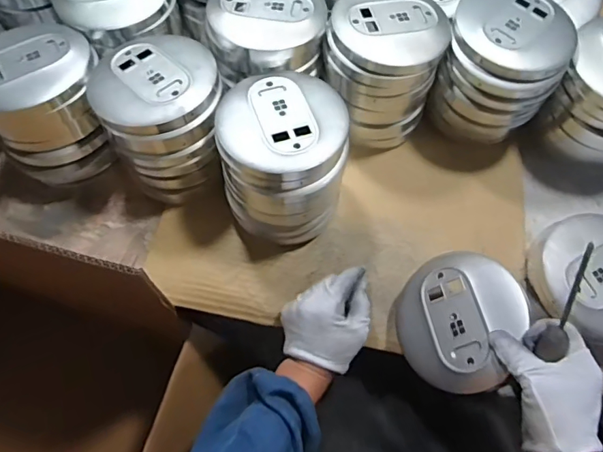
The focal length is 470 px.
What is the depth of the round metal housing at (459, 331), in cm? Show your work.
Edge pixels: (461, 252), (461, 394)
Actual size: about 14.7 cm
Size in the image = 394 - 252 = 142 px
Depth = focal length * actual size / size in the image = 470 * 14.7 / 142 = 48.7 cm
